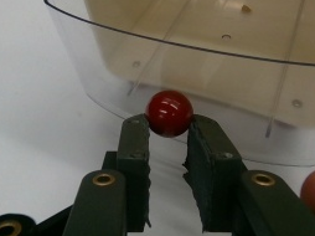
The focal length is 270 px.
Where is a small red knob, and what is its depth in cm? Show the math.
Pixel: (169, 113)
Opposite edges: (161, 135), (176, 91)
Apparent size = √((176 − 161)² + (135 − 91)²) = 46 px
Real size ≈ 1.8 cm
Depth = focal length × real size ÷ apparent size = 270 × 1.8 ÷ 46 = 10.6 cm
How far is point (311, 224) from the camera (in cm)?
5.4
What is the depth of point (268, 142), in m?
0.139
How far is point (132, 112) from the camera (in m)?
0.171
